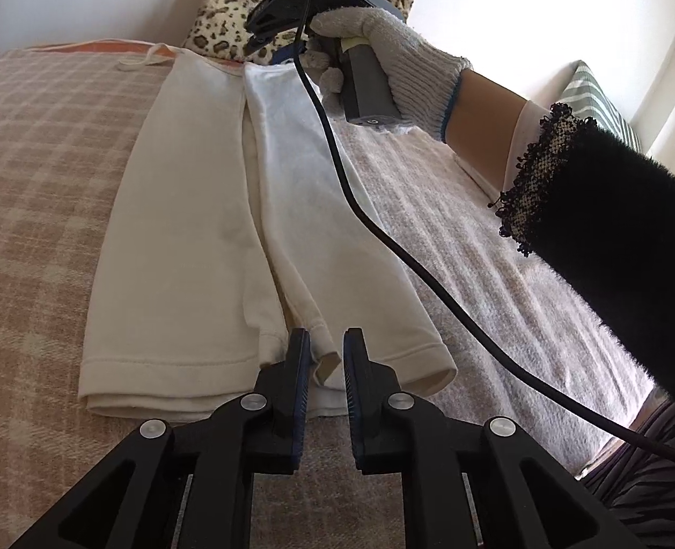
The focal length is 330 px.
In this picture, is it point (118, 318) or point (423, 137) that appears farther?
point (423, 137)

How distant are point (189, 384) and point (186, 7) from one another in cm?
62.6

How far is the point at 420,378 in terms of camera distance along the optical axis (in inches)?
5.37

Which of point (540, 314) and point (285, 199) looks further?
point (540, 314)

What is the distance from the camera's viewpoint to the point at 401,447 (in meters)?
0.068

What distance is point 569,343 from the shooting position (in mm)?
263

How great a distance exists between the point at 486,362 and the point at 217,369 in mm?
167

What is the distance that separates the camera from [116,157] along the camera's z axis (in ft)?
0.607

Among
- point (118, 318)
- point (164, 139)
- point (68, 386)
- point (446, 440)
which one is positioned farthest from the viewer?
point (164, 139)

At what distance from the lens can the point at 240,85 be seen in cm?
31.5

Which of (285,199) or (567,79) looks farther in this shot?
(567,79)

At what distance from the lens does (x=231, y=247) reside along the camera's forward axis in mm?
163

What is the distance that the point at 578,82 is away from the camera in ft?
1.883

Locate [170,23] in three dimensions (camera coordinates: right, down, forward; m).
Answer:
(-0.304, -0.451, 0.412)

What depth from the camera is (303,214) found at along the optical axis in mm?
193

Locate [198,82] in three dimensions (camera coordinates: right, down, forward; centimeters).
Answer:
(-15.2, -20.7, 29.2)

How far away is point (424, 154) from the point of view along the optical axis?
1.349ft

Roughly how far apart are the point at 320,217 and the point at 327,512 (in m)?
0.157

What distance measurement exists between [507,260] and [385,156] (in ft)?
0.578

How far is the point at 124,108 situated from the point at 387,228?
0.264 metres

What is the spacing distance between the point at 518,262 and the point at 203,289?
315mm

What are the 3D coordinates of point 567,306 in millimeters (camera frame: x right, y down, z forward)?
(266, 42, 312)

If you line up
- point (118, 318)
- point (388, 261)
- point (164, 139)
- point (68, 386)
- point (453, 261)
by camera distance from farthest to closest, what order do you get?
point (453, 261) > point (164, 139) > point (388, 261) > point (118, 318) > point (68, 386)
